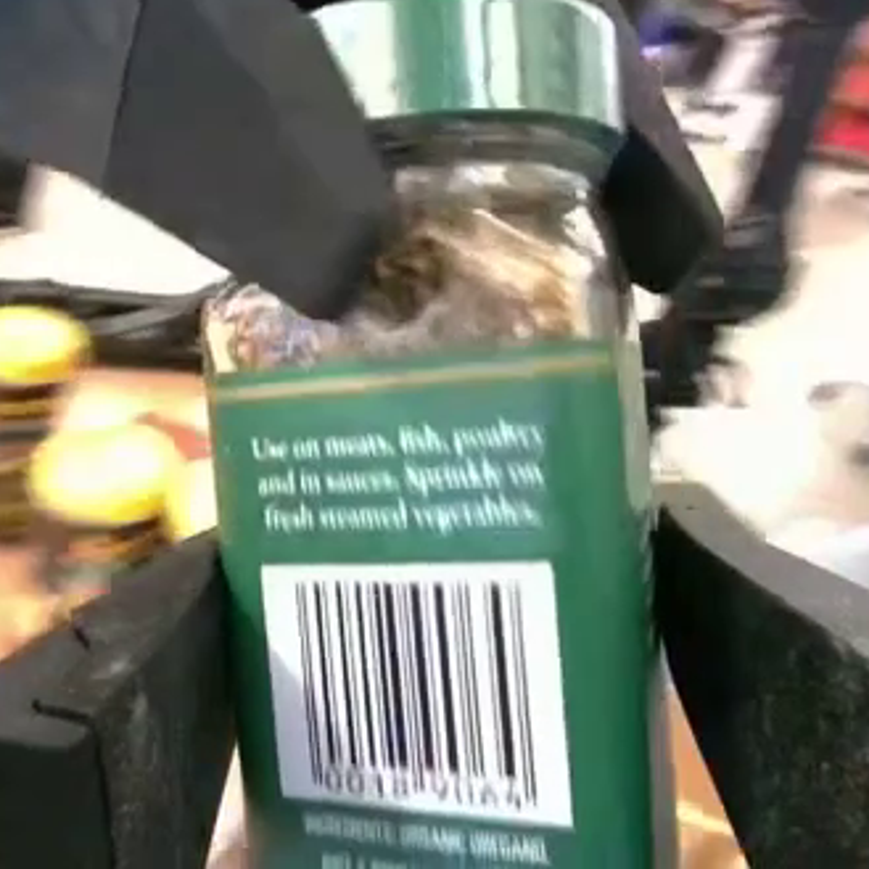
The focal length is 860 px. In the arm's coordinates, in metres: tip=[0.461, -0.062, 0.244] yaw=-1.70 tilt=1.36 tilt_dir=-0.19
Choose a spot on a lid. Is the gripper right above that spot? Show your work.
Lid: at (476, 56)
Spot straight below the gripper: (450, 549)
Error right in the picture ≈ -0.017 m (as if seen from straight overhead; perspective puts the point's pixel right of the landing spot)
Error up in the picture ≈ 0.002 m
Picture right, in the arm's axes = (cos(yaw), sin(yaw)) = (cos(-1.70), sin(-1.70)) = (-0.129, -0.992)
Picture up, in the arm's axes = (-sin(yaw), cos(yaw)) = (0.992, -0.129)
Move = error right × picture right + error up × picture up = -0.017 × (-0.129, -0.992) + 0.002 × (0.992, -0.129) = (0.004, 0.017) m
New position = tip + move = (0.461, -0.062) + (0.004, 0.017) = (0.465, -0.045) m
Distance to move = √(0.004² + 0.017²) = 0.017 m
Lined up (within 0.02 m)? 0.017 < 0.02, so yes
